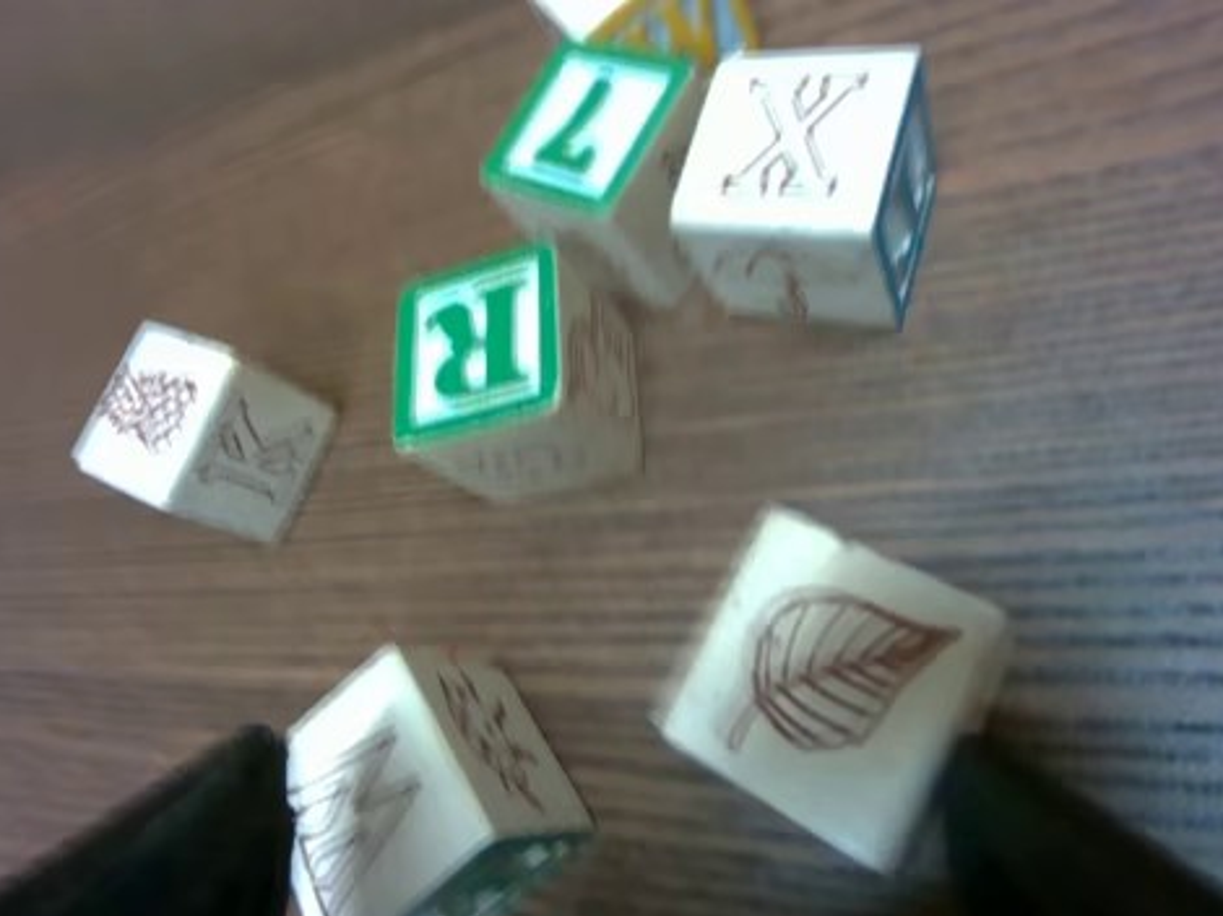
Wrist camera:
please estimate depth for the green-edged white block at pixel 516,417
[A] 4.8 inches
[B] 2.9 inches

A

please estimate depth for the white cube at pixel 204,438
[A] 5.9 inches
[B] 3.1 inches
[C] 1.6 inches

A

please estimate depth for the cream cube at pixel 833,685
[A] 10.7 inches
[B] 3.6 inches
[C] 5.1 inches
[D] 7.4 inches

B

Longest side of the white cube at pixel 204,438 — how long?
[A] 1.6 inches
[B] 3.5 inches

A

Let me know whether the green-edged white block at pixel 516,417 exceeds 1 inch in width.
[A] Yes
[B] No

A

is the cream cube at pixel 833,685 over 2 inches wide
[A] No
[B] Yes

A

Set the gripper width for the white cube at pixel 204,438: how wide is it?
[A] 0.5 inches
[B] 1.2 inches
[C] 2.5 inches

B

